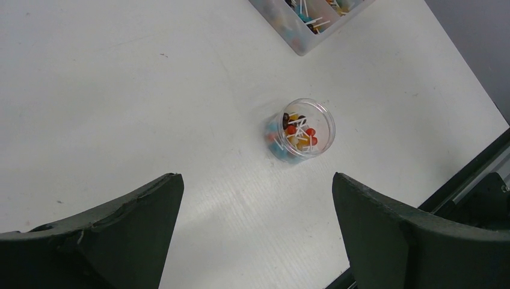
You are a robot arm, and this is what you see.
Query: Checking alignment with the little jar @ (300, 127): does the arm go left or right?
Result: Looks like right.
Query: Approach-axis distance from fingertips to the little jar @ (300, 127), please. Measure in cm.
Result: Something like 19.8 centimetres.
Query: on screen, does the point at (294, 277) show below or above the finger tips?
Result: The point at (294, 277) appears below the finger tips in the picture.
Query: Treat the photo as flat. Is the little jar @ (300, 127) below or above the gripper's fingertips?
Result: The little jar @ (300, 127) appears above the gripper's fingertips in the photo.
